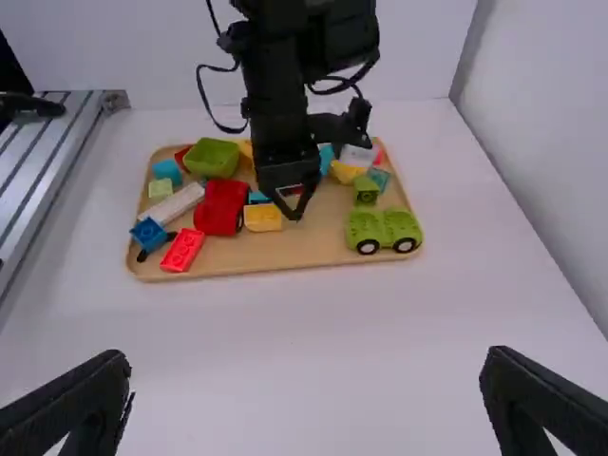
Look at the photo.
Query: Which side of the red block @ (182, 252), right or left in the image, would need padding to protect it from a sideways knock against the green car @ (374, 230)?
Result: Right
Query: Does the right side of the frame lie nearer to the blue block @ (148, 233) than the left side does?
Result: No
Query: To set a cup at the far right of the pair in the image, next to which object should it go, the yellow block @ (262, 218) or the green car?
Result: The green car
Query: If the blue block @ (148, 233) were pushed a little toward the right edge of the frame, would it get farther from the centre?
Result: No
